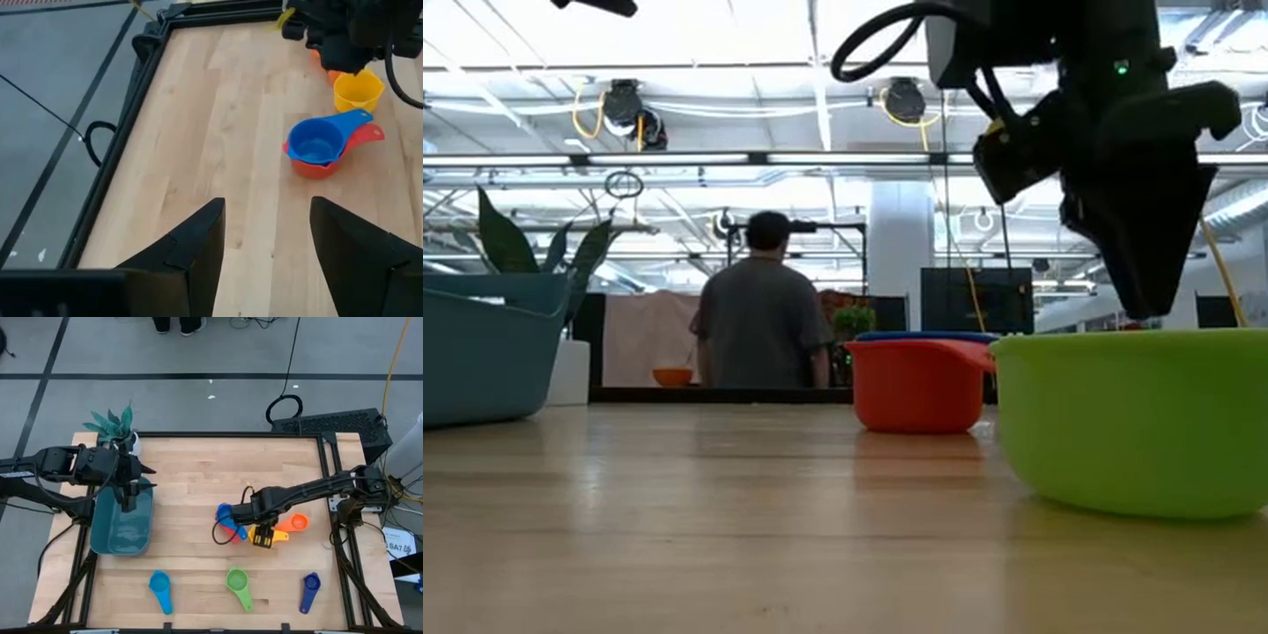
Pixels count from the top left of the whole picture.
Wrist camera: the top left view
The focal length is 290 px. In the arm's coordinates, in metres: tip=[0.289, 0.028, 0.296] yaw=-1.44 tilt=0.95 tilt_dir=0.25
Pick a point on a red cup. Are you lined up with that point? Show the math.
Red cup: at (348, 144)
Going straight down, the gripper lands at: (294, 309)
Gap right in the picture ≈ 0.098 m
Gap up in the picture ≈ 0.202 m
Picture right, in the arm's axes = (cos(yaw), sin(yaw)) = (cos(-1.44), sin(-1.44)) = (0.130, -0.991)
Picture up, in the arm's axes = (-sin(yaw), cos(yaw)) = (0.991, 0.130)
Move = gap right × picture right + gap up × picture up = 0.098 × (0.130, -0.991) + 0.202 × (0.991, 0.130) = (0.213, -0.071) m
Goal = tip + move = (0.289, 0.028) + (0.213, -0.071) = (0.502, -0.043) m
Distance to move = √(0.213² + (-0.071)²) = 0.225 m
Lined up (within 0.02 m)? 0.225 ≥ 0.02, so no
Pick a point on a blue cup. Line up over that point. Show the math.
Blue cup: at (316, 140)
Going straight down, the gripper lands at: (294, 309)
Gap right in the picture ≈ 0.057 m
Gap up in the picture ≈ 0.233 m
Picture right, in the arm's axes = (cos(yaw), sin(yaw)) = (cos(-1.44), sin(-1.44)) = (0.130, -0.991)
Picture up, in the arm's axes = (-sin(yaw), cos(yaw)) = (0.991, 0.130)
Move = gap right × picture right + gap up × picture up = 0.057 × (0.130, -0.991) + 0.233 × (0.991, 0.130) = (0.238, -0.026) m
Goal = tip + move = (0.289, 0.028) + (0.238, -0.026) = (0.527, 0.002) m
Distance to move = √(0.238² + (-0.026)²) = 0.239 m
Lined up to begin with (within 0.02 m)? 0.239 ≥ 0.02, so no
